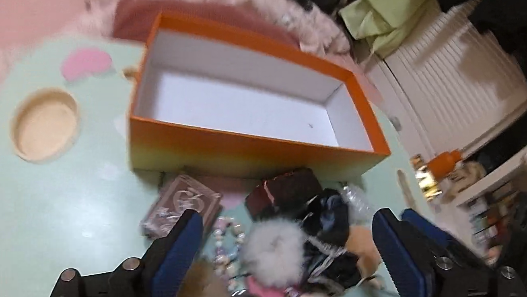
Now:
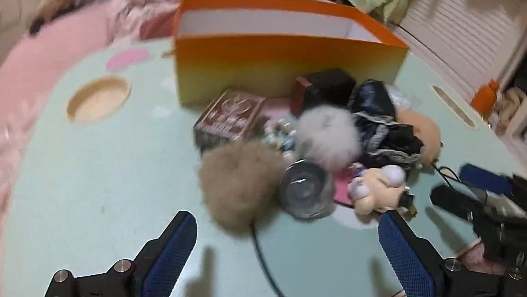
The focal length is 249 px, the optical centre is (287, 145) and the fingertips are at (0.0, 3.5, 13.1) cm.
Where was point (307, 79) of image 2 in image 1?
[270, 190]
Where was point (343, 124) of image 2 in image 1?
[293, 247]
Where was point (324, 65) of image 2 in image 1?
[294, 162]
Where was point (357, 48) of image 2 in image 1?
[334, 153]
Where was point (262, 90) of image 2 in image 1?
[222, 172]
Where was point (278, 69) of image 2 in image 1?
[243, 161]
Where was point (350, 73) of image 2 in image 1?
[317, 175]
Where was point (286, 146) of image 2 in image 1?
[232, 258]
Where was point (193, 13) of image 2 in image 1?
[171, 34]
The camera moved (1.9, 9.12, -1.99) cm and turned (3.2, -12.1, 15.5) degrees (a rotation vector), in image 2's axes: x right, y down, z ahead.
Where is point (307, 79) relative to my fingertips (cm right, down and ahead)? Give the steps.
Same point in image 1: (270, 190)
Lens distortion: small
With the camera's turn undone = (270, 190) rotated by (-3.2, 12.1, -15.5) degrees = (337, 201)
Shift in y = 201 − 79 = 122 px
Pixels from centre = 201 − 145 = 56 px
Depth = (focal length × move down − pixels from centre × move ahead) ÷ shift = (249 × 9.12 − 56 × (-1.99)) ÷ 122 = (2270.88 − (-111.44)) ÷ 122 = 2382.32 ÷ 122 = 19.5 cm
Right of the camera = (x − centre x) × depth ÷ focal length = (307 − 287) × 19.5 ÷ 249 = 1.6 cm
Down from the camera = (y − centre y) × depth ÷ focal length = (79 − 145) × 19.5 ÷ 249 = -5.2 cm
From the fingertips = (right, down, depth) − fingertips = (1.6, -5.2, 19.5) − (0.0, 3.5, 13.1) = (1.6, -8.7, 6.4) cm
Between the fingers? no
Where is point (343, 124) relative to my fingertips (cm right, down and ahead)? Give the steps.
Same point in image 1: (293, 247)
Lens distortion: small
With the camera's turn undone = (293, 247) rotated by (-3.2, 12.1, -15.5) degrees = (378, 255)
Shift in y = 255 − 124 = 131 px
Pixels from centre = 255 − 145 = 110 px
Depth = (focal length × move down − pixels from centre × move ahead) ÷ shift = (249 × 9.12 − 110 × (-1.99)) ÷ 131 = (2270.88 − (-218.9)) ÷ 131 = 2489.78 ÷ 131 = 19.0 cm
Right of the camera = (x − centre x) × depth ÷ focal length = (343 − 287) × 19.0 ÷ 249 = 4.3 cm
Down from the camera = (y − centre y) × depth ÷ focal length = (124 − 145) × 19.0 ÷ 249 = -1.6 cm
From the fingertips = (right, down, depth) − fingertips = (4.3, -1.6, 19.0) − (0.0, 3.5, 13.1) = (4.3, -5.1, 5.9) cm
Between the fingers? no
